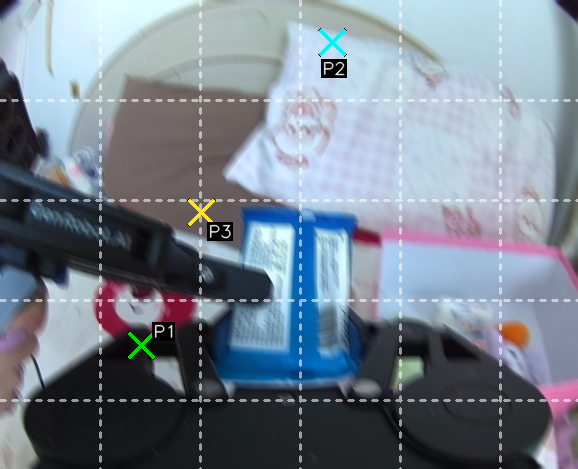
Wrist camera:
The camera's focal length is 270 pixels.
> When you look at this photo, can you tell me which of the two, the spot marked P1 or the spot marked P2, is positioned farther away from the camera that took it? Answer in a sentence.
Of the spot marked P1 and the spot marked P2, the one sitting further away is the spot marked P2.
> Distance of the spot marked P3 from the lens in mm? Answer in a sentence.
The spot marked P3 has a depth from the camera of 506 millimeters.
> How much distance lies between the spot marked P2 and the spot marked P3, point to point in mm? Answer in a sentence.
The spot marked P2 and the spot marked P3 are 427 millimeters apart.
